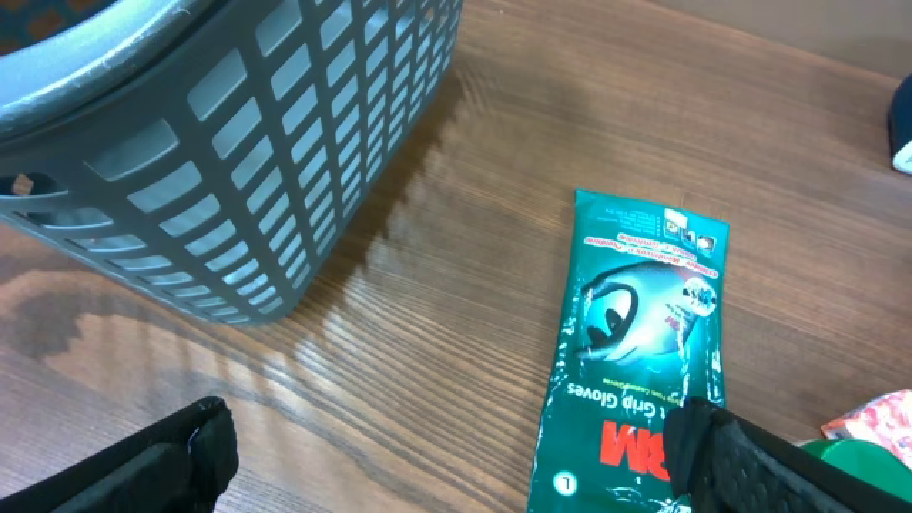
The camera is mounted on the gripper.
Which direction, up or down in its own view, must the hand go to point right at the grey plastic basket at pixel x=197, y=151? Return JSON.
=> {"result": "up"}
Give the along-axis distance from the fingertip plane to the grey plastic basket. Use millimetres. Return JSON.
=> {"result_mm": 94}
How big is the gap between the gripper tips and the teal packet? Use millimetres. Return JSON.
=> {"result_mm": 298}
Lateral shift needed to align the end effector with the grey plastic basket? Use millimetres. Return JSON. Positive means left.
=> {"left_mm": 93}
